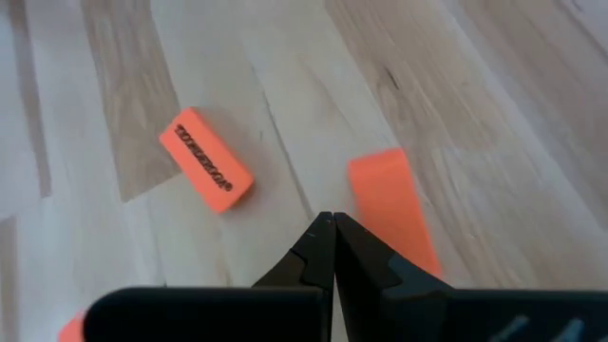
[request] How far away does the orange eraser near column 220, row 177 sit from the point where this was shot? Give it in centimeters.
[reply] Roughly 13.1 centimeters
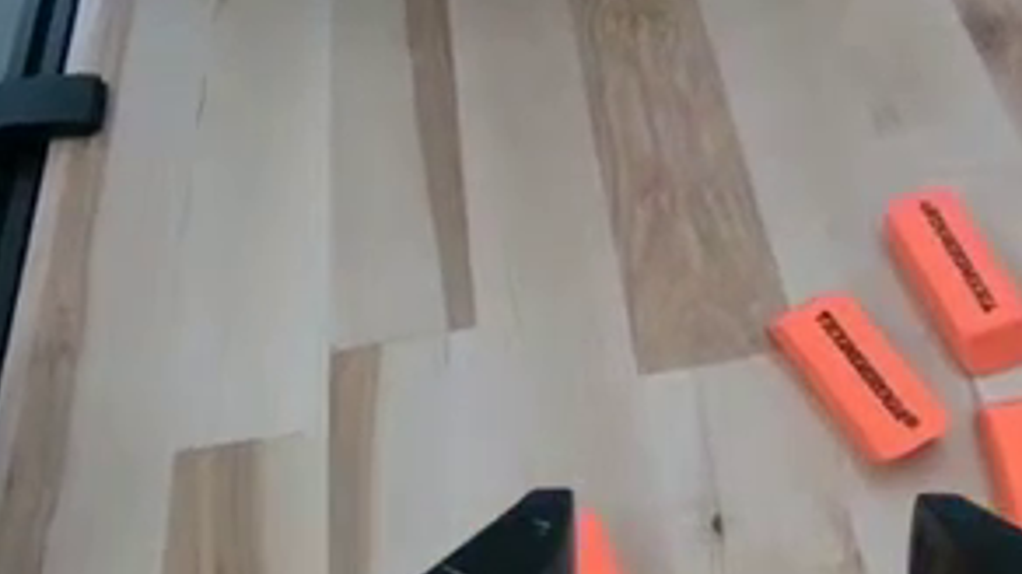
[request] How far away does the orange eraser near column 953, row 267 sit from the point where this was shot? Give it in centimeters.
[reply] Roughly 31.9 centimeters
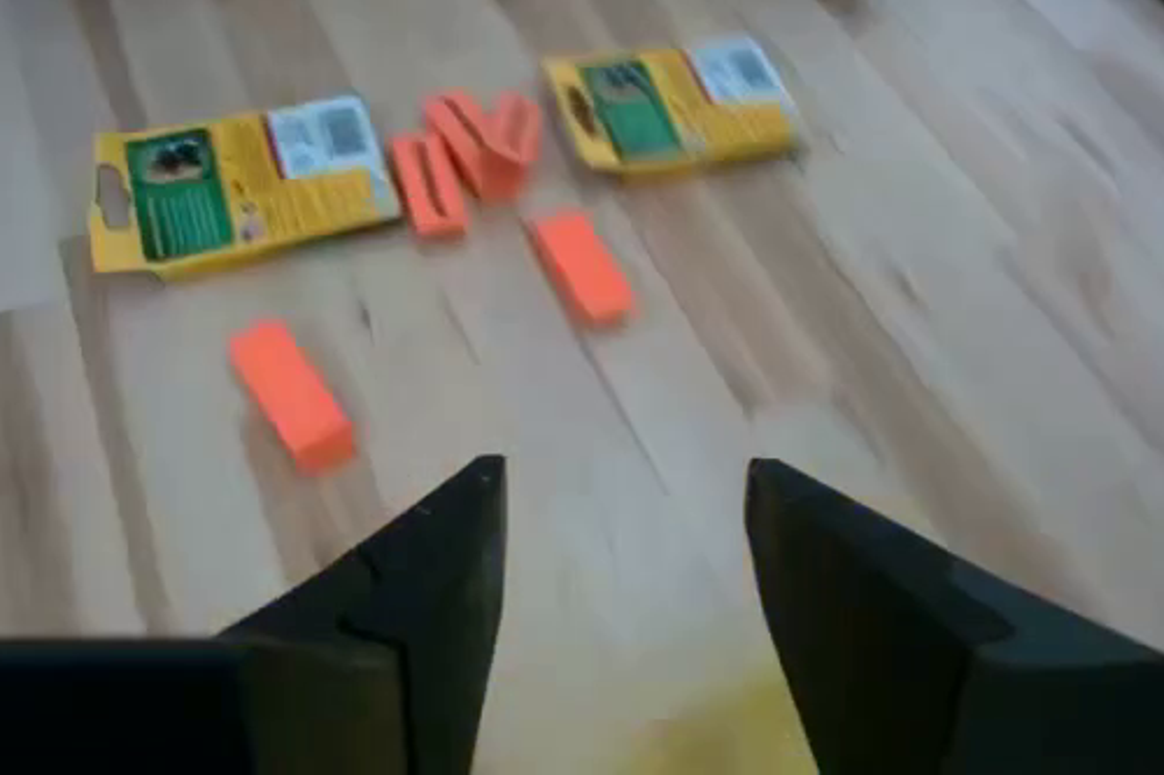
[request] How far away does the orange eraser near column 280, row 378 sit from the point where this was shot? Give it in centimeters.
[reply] Roughly 26.6 centimeters
